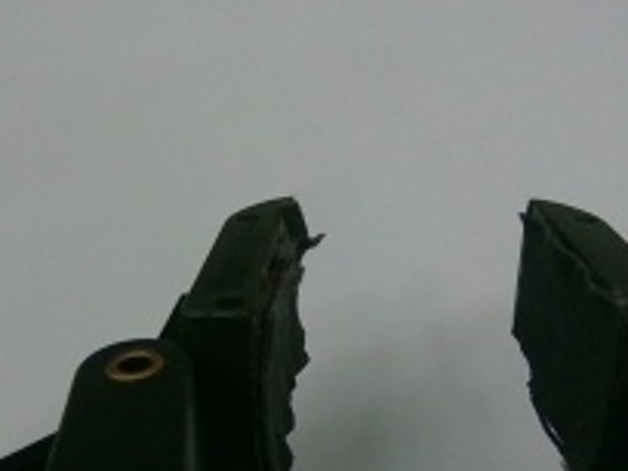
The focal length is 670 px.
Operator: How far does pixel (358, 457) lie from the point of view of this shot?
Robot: 15.2cm.
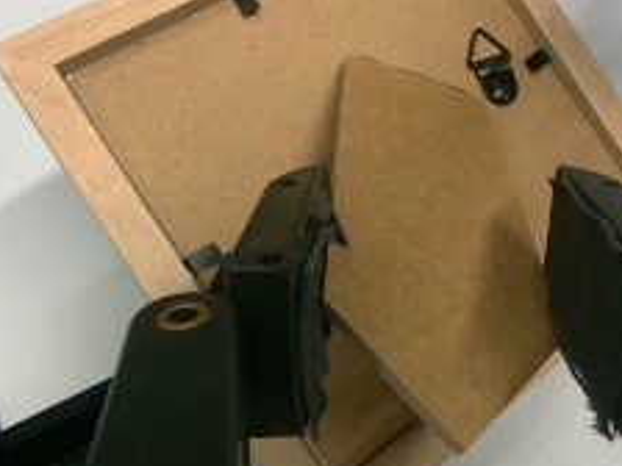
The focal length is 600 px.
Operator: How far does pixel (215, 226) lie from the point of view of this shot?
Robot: 11.7cm.
